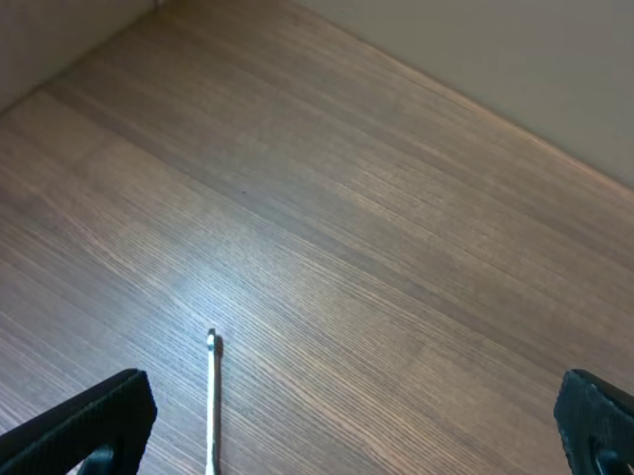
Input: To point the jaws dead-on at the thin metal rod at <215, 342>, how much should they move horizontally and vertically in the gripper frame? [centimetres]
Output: 11.9 cm to the left, then 16.0 cm down
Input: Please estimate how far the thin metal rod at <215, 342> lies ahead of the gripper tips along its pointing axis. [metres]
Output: 0.209 m
